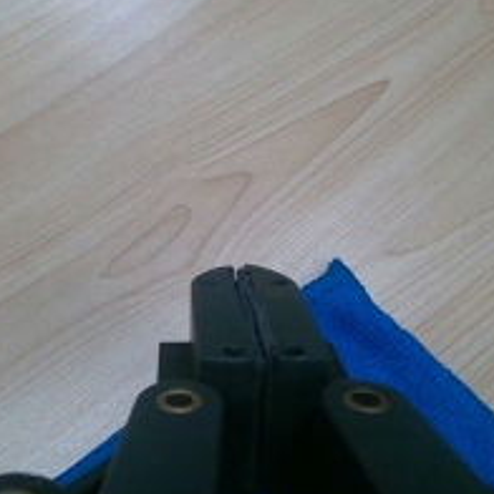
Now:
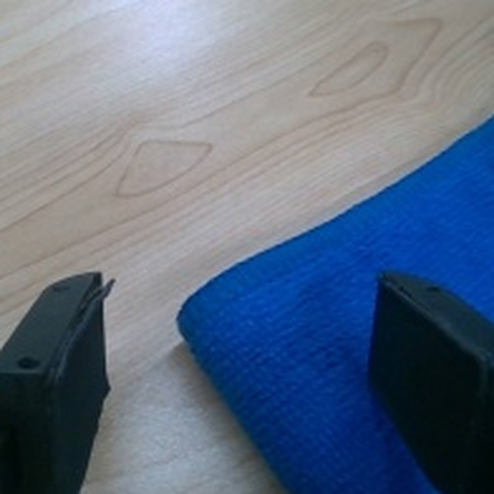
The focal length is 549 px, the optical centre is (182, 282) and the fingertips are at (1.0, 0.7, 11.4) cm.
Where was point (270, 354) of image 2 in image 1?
out of view
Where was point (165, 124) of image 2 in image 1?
out of view
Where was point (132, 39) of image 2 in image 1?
out of view
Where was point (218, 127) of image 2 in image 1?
[1, 321]
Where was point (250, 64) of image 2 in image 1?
[46, 240]
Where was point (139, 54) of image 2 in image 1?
out of view
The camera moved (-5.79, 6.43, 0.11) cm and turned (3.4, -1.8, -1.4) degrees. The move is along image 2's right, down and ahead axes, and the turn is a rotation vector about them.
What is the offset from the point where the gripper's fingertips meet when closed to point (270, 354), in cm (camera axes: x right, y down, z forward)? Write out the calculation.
Same point in image 1: out of view, so can't triangulate
Depth by eye ≈ 9.9 cm
Right of the camera = (x - centre x) · depth / focal length = (270 - 182) · 9.9 / 549 = 1.6 cm
Down from the camera = (y - centre y) · depth / focal length = (354 - 282) · 9.9 / 549 = 1.3 cm
From the fingertips = (right, down, depth) - fingertips = (1.6, 1.3, 9.9) - (1.0, 0.7, 11.4) = (0.6, 0.6, -1.5) cm
Between the fingers? yes
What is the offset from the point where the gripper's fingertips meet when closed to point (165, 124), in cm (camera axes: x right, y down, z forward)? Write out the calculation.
Same point in image 1: out of view, so can't triangulate
Depth by eye ≈ 15.8 cm
Right of the camera = (x - centre x) · depth / focal length = (165 - 182) · 15.8 / 549 = -0.5 cm
Down from the camera = (y - centre y) · depth / focal length = (124 - 282) · 15.8 / 549 = -4.5 cm
From the fingertips = (right, down, depth) - fingertips = (-0.5, -4.5, 15.8) - (1.0, 0.7, 11.4) = (-1.5, -5.2, 4.4) cm
Between the fingers? no
